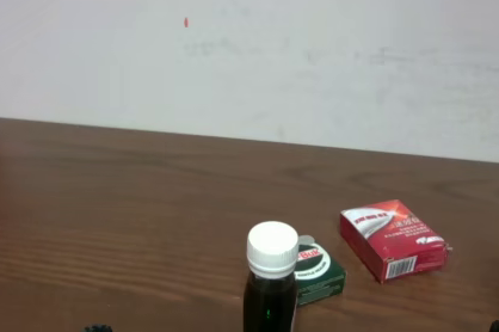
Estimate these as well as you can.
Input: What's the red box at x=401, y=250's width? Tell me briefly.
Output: Width-wise, the red box at x=401, y=250 comes in at 3.0 inches.
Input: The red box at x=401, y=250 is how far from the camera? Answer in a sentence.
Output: Measured from the camera, the red box at x=401, y=250 is 13.7 inches away.
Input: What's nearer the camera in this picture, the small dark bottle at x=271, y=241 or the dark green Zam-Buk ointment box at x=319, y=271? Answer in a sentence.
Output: Of the small dark bottle at x=271, y=241 and the dark green Zam-Buk ointment box at x=319, y=271, the camera is closer to the small dark bottle.
